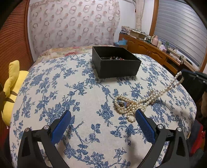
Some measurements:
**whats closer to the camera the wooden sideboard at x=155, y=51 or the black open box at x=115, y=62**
the black open box

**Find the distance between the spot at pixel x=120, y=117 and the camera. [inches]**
about 5.7 in

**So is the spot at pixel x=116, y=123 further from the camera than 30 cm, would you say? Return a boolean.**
false

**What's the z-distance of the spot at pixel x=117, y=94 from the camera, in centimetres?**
about 18.5 cm

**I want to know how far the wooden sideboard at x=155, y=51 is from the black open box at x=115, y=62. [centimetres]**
about 143.7 cm

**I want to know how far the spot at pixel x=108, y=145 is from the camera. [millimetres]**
about 104 mm

